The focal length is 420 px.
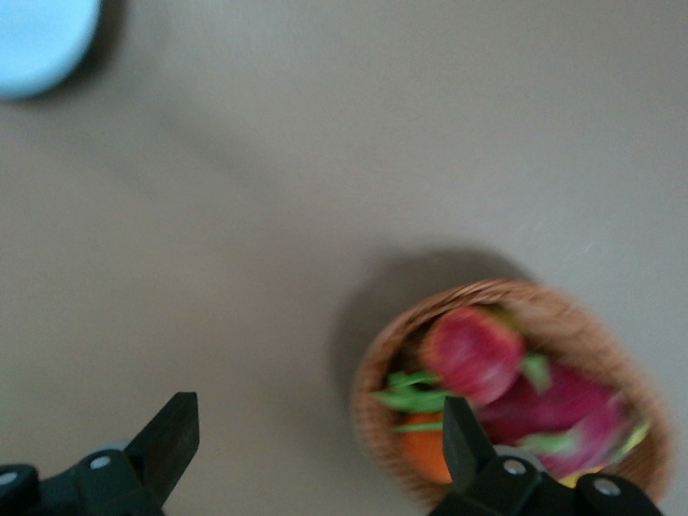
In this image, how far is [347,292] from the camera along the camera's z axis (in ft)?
1.382

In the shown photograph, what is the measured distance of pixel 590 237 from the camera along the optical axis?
1.316 feet

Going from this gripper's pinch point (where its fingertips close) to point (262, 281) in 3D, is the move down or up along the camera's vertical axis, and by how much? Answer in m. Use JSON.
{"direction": "up", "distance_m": 0.043}

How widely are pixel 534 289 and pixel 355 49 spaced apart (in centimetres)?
25.6

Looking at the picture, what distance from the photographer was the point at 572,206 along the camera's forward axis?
1.292 ft

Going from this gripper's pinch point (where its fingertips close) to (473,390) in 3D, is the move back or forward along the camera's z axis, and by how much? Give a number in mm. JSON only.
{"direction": "forward", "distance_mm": 155}

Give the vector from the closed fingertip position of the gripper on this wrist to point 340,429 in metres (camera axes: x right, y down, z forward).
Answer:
(0.002, 0.126, 0.304)

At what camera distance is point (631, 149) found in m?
0.378

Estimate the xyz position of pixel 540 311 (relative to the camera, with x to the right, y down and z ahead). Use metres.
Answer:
(0.169, 0.043, 0.364)

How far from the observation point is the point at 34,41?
34.9 centimetres

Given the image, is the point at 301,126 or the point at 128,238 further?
the point at 128,238

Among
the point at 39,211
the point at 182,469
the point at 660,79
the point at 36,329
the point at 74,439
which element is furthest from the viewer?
the point at 74,439

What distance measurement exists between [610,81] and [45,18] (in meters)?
0.484

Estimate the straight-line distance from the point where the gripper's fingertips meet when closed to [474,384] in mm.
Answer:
189

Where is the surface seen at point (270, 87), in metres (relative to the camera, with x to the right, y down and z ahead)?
(-0.068, -0.155, 0.367)

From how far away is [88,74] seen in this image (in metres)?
0.364

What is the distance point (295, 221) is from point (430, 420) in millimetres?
223

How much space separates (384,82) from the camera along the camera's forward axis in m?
0.365

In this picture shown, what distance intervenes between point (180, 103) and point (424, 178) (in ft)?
0.759

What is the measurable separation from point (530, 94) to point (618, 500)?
357mm

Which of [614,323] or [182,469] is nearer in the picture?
[182,469]

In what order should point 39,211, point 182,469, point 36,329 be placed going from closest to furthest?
1. point 182,469
2. point 39,211
3. point 36,329

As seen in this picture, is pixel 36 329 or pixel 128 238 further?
pixel 36 329

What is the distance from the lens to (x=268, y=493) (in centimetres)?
49.4

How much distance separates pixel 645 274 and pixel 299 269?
344 mm

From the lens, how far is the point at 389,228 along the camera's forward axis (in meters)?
0.402

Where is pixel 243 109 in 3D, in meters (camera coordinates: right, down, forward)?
(-0.093, -0.138, 0.373)
